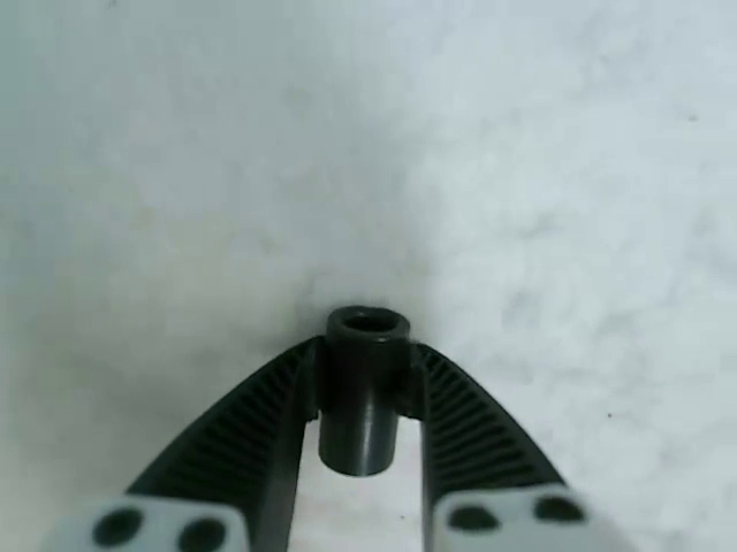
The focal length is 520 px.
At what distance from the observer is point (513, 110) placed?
0.338 feet

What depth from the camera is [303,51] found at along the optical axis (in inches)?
3.91

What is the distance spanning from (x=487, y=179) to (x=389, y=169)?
2.0 cm

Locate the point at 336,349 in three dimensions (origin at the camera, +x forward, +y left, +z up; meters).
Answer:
(0.112, 0.009, -0.016)

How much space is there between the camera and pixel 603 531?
0.08m

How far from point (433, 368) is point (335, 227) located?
0.04 m

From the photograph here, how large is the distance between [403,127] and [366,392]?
56 mm

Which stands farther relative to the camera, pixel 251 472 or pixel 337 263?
pixel 337 263

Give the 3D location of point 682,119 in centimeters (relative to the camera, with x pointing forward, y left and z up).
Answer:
(10.3, -6.0, 3.1)

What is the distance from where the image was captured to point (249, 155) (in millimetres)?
106

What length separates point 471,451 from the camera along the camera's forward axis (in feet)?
0.29

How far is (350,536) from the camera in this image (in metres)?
0.14

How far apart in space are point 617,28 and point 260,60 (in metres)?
0.07

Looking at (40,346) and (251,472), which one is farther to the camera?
(40,346)

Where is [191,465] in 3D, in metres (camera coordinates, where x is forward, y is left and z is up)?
(0.088, 0.032, -0.032)

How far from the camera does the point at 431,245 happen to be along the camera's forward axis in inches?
4.41

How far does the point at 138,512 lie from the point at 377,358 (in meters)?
0.05

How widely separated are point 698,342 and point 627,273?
0.080ft

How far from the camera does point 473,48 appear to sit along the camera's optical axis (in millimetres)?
99

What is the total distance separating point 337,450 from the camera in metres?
0.12

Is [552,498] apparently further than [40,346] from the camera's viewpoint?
No
